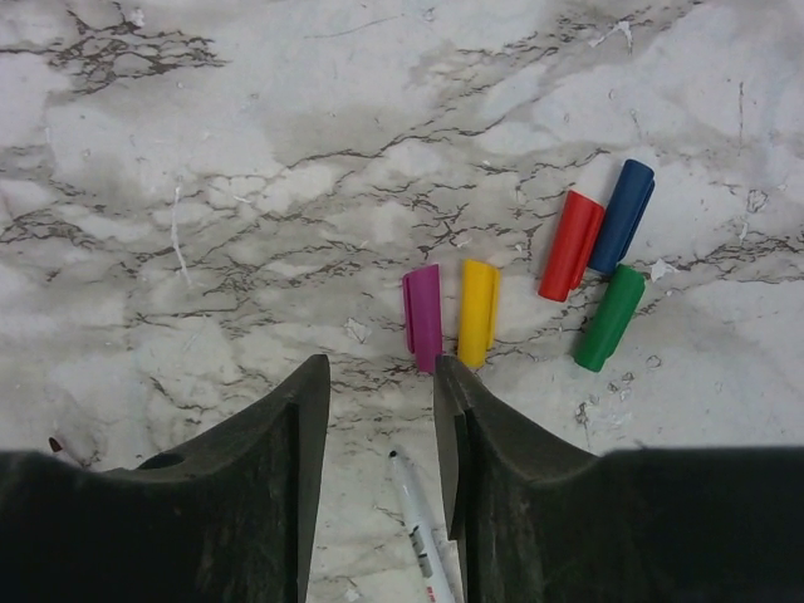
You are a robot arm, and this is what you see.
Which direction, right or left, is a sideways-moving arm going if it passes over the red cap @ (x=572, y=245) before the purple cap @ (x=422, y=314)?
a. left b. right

a

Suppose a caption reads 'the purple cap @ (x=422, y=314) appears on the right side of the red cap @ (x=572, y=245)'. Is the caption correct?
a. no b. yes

a

